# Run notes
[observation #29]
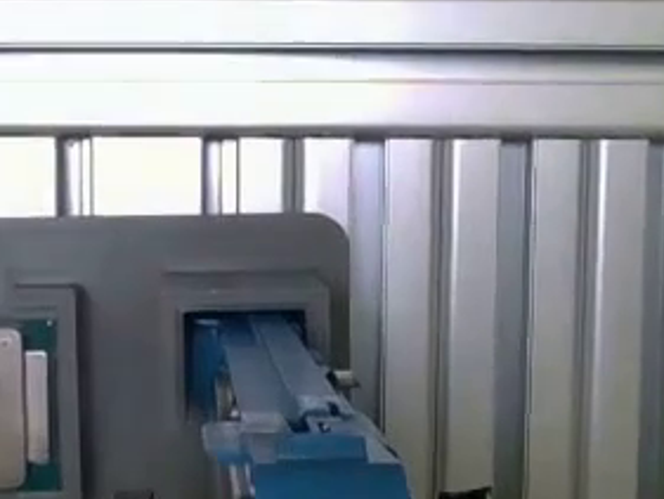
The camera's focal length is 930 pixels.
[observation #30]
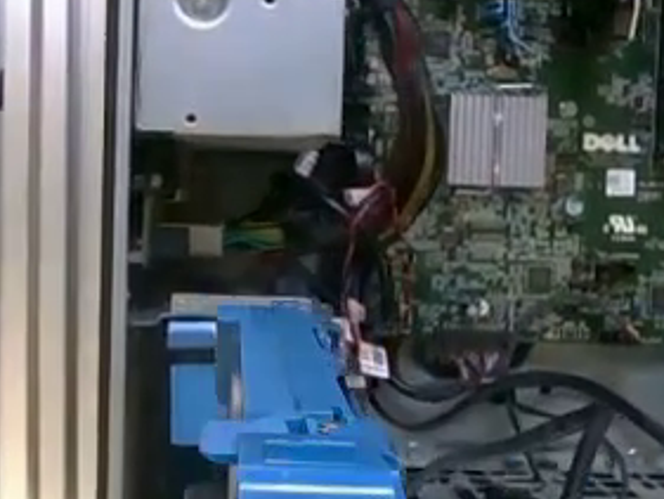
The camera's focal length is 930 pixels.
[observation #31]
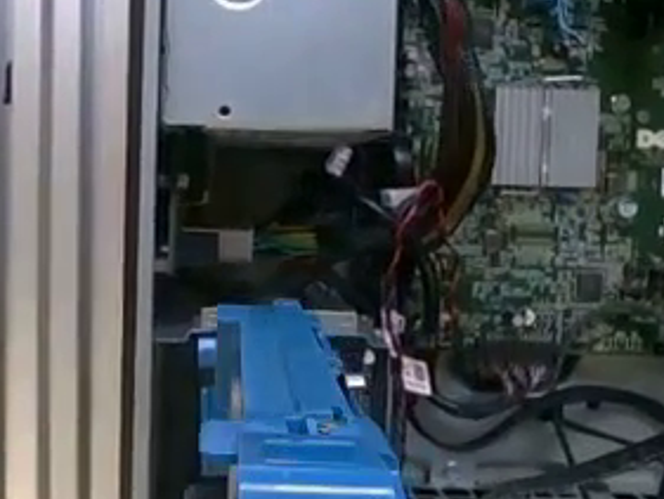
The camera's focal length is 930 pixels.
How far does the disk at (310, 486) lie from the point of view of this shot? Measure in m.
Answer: ~0.108 m.
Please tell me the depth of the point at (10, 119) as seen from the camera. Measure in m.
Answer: ~0.410 m.
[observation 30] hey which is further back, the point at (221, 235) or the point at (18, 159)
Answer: The point at (18, 159).
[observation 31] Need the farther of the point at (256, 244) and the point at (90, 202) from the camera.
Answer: The point at (90, 202).
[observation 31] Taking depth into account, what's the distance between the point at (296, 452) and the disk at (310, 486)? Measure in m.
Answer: ~0.010 m.
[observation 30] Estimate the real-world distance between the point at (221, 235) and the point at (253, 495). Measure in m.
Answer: ~0.244 m.
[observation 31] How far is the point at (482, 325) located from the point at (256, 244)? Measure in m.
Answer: ~0.132 m.
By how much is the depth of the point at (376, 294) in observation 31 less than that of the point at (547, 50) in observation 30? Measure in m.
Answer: 0.082 m.
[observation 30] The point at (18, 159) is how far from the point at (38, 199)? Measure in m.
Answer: ~0.022 m.
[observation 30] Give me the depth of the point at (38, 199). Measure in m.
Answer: ~0.443 m.
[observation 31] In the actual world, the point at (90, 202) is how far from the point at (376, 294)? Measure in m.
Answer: ~0.146 m.
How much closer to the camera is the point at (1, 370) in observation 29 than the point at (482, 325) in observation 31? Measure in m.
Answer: 0.188 m.
